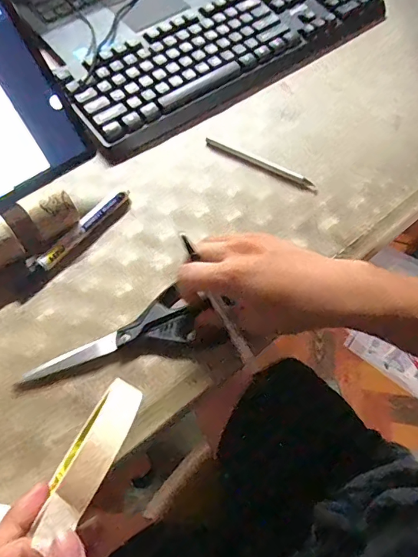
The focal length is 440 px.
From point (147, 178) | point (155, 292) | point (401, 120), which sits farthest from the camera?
point (401, 120)

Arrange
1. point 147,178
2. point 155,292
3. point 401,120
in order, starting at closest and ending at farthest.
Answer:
1. point 155,292
2. point 147,178
3. point 401,120

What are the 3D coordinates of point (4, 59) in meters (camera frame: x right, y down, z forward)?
(-0.179, -0.191, 0.375)

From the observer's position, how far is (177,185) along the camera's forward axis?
1.529 ft

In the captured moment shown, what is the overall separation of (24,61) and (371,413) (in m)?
1.10

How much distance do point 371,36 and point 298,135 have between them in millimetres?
225

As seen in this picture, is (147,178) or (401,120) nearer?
(147,178)

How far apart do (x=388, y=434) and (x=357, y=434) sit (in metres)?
0.67

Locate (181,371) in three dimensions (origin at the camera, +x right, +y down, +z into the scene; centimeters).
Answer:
(-2.3, 7.6, 36.6)

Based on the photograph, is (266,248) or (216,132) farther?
(216,132)

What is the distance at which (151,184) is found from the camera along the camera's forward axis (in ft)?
1.52

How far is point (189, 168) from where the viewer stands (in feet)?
1.57

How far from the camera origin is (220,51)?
52.6 centimetres

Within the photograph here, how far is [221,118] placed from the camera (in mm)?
516

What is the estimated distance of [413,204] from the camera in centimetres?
47.5

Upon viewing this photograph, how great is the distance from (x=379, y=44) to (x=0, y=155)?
1.672ft

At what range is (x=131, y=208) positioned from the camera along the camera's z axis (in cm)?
44.6

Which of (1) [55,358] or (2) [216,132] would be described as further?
(2) [216,132]

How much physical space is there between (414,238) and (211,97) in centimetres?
102.9

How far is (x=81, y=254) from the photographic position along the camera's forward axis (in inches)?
16.25

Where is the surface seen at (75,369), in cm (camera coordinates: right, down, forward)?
(-10.9, 7.4, 36.0)

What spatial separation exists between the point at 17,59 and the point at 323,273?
1.053 ft

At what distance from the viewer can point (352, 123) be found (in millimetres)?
519
